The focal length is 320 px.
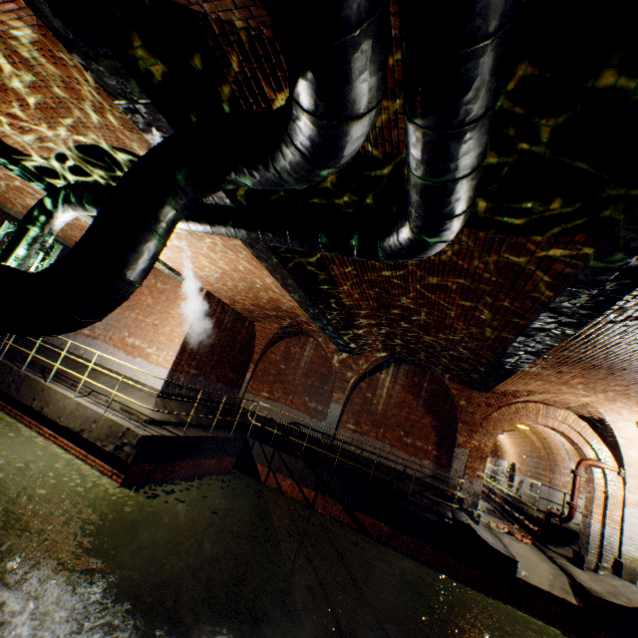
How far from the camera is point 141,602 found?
8.54 m

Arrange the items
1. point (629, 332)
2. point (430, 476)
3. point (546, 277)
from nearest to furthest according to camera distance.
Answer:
point (546, 277), point (629, 332), point (430, 476)

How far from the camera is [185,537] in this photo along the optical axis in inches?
395

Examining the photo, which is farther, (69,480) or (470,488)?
(470,488)

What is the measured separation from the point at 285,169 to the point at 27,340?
15785mm

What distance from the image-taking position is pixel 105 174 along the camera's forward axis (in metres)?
6.26

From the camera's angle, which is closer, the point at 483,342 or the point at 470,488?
the point at 483,342

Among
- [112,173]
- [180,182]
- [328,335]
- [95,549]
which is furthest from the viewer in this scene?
[328,335]

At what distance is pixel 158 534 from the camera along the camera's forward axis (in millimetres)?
8820

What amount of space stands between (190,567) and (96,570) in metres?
4.10

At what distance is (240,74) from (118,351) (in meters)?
11.5

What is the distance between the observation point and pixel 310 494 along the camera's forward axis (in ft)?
35.3

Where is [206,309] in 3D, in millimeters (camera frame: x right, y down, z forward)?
(-4142, -350, 11781)

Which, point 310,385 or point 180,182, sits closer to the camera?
point 180,182

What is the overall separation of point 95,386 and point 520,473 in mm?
23542

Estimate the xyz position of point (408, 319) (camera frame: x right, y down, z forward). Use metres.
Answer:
(2.31, 0.01, 8.26)

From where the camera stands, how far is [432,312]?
7.22 meters

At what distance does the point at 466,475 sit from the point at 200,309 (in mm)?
11273

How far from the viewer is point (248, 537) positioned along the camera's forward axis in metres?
10.9

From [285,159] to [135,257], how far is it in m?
1.61

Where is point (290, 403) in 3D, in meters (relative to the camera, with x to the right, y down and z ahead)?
(-1.28, 3.80, 14.38)

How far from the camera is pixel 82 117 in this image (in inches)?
187

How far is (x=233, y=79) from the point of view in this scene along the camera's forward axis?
10.1ft
